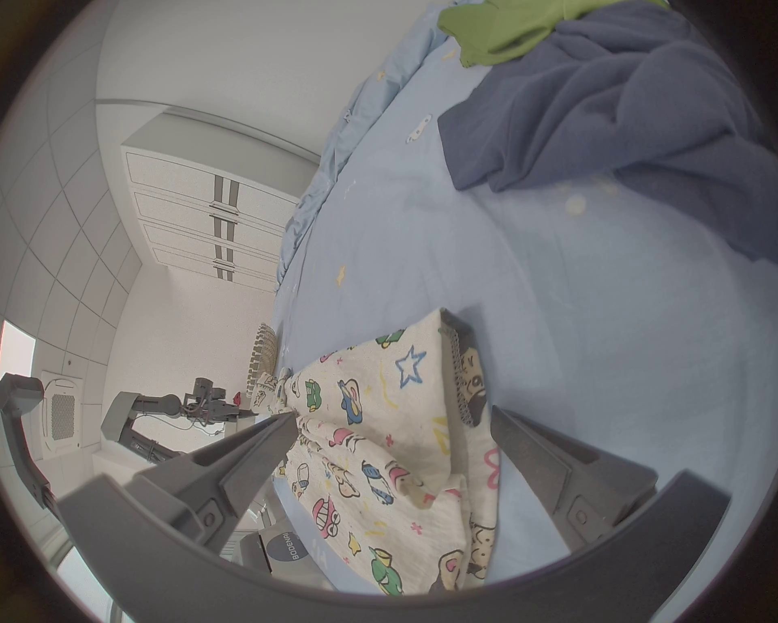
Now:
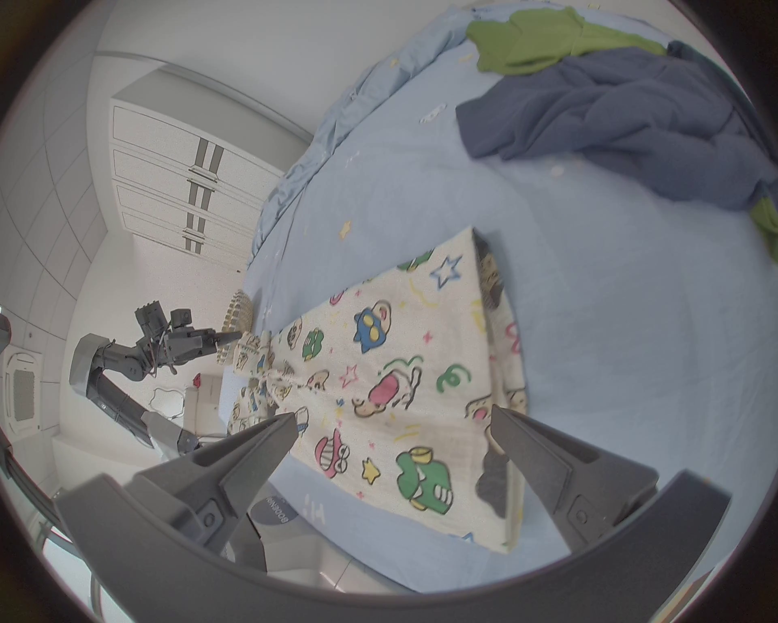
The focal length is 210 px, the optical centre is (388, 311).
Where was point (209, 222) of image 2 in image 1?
[237, 251]
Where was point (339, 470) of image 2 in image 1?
[331, 533]
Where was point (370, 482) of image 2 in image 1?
[353, 553]
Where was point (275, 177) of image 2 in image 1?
[293, 205]
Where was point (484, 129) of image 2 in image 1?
[467, 147]
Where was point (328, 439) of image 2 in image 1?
[324, 502]
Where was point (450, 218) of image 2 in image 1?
[431, 281]
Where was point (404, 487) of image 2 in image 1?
[375, 571]
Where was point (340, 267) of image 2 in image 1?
[335, 321]
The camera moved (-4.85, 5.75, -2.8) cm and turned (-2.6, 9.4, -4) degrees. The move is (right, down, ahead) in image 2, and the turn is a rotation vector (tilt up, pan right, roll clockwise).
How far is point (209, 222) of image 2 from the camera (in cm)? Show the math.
In image 1: (237, 251)
Lens distortion: too large to triangulate
Depth by eye ≈ 143.3 cm
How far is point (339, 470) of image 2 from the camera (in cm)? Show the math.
In image 1: (331, 533)
Lens distortion: too large to triangulate
Depth by eye ≈ 16.7 cm
